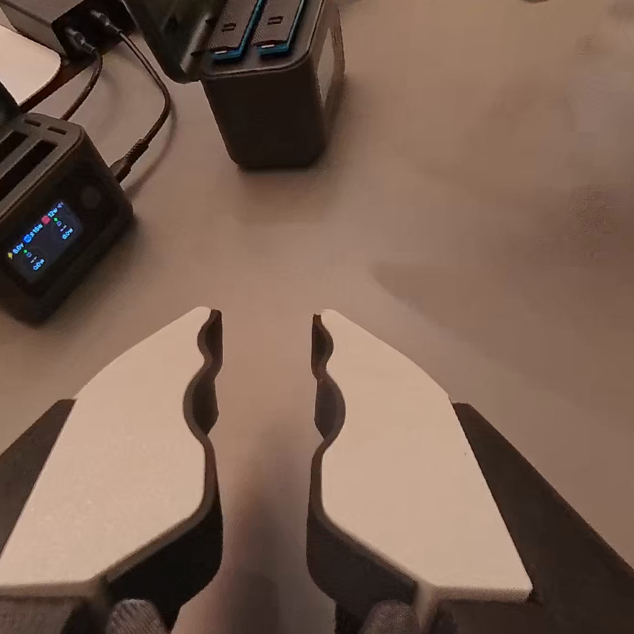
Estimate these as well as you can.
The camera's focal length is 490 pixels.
What's the as-the-crow-flies distance from the empty charger seen at <26, 208> to pixel <258, 54>?
=> 109 millimeters
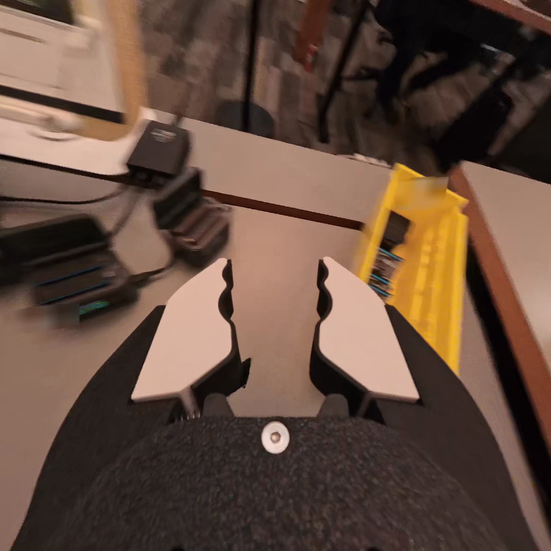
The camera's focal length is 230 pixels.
What's the as-the-crow-flies distance from pixel <335, 106> to the yellow bin seen at <432, 268>?
=> 2091 millimeters
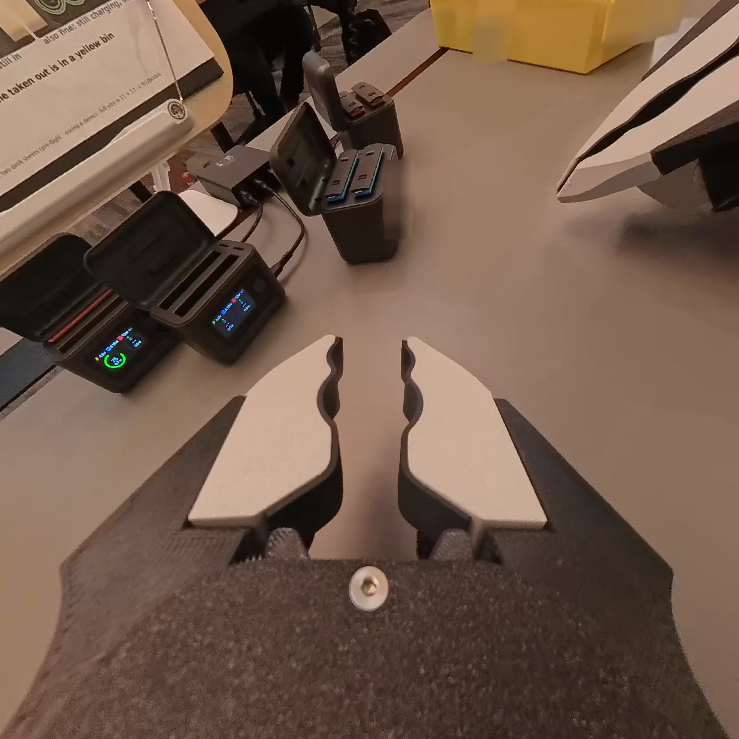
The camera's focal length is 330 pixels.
What's the as-the-crow-flies distance from the stand seen at <92, 161> to the yellow bin seen at <532, 18>?
=> 414 millimeters
